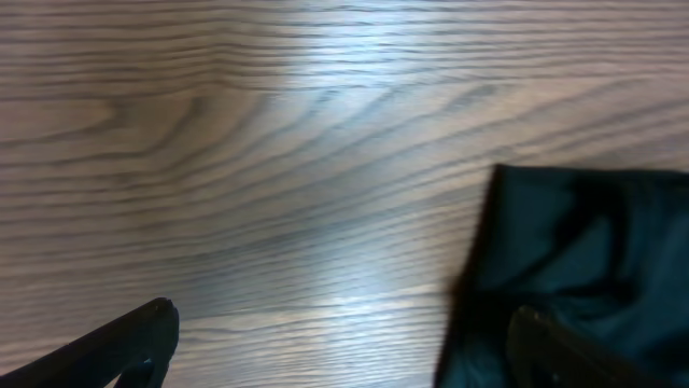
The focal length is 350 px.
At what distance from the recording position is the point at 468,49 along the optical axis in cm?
17.4

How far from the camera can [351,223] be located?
19.5 centimetres

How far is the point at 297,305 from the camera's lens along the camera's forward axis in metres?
0.207

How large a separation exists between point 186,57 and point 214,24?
0.063 feet

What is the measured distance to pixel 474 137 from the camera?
0.191 metres

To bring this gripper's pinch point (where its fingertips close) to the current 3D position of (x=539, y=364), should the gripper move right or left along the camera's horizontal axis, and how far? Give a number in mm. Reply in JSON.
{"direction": "right", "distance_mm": 46}

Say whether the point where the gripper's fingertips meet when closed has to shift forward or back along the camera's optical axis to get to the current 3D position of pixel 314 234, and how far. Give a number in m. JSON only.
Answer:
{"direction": "forward", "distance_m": 0.098}

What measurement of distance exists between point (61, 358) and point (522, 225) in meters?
0.195

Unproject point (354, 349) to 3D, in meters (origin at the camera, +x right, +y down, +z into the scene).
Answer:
(0.006, 0.100, 0.225)

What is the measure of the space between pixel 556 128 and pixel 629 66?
51 mm

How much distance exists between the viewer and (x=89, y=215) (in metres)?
0.170

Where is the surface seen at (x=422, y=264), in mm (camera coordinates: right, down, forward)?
(46, 42, 212)

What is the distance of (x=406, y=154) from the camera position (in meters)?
0.187

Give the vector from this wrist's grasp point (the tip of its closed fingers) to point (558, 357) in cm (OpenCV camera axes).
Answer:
(4.7, 0.1, -2.1)

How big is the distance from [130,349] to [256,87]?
0.122m

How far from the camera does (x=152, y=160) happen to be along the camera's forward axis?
0.545 feet

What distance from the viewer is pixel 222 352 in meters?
0.209

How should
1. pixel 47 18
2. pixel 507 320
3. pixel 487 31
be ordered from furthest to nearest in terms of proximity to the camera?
pixel 507 320, pixel 487 31, pixel 47 18

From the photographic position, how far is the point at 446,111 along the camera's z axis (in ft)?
0.601

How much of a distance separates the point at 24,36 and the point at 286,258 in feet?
0.494

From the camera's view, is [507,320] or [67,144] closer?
[67,144]

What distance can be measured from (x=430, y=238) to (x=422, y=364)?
0.097 m

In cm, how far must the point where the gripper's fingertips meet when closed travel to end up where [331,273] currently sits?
10.9

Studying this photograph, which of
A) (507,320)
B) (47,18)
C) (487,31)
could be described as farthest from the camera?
(507,320)

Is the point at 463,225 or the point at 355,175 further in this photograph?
the point at 463,225

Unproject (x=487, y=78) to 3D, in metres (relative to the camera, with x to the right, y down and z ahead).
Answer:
(0.073, -0.061, 0.181)

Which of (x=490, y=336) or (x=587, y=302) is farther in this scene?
(x=490, y=336)
